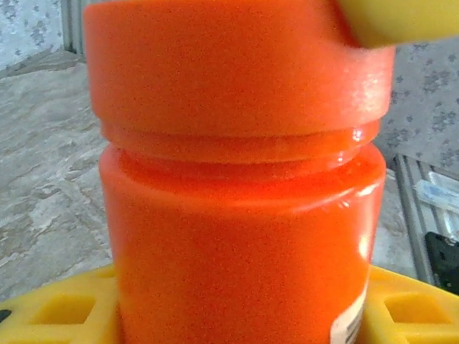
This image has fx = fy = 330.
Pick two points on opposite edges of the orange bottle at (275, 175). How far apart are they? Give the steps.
Physical span: about 4.6 cm
Opposite edges: (101, 175), (384, 175)
Span in the image = 384 - 101 = 283 px
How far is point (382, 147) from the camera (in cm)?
69.5
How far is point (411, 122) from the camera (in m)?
0.649
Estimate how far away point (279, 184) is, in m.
0.047
